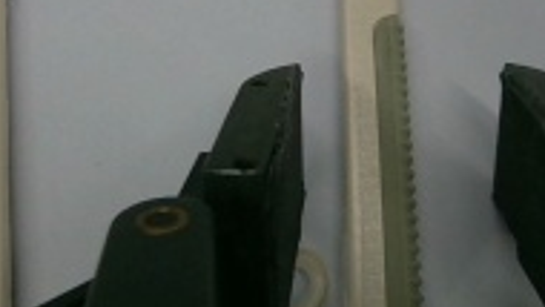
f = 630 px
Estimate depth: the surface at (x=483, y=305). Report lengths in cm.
10.0 centimetres

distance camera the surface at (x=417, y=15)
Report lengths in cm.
11.6 centimetres

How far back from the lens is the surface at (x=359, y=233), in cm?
10.5 centimetres

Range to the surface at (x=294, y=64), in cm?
10.5 centimetres

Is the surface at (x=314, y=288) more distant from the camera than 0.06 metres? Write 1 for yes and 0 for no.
1

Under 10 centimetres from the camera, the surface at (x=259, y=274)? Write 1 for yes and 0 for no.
1

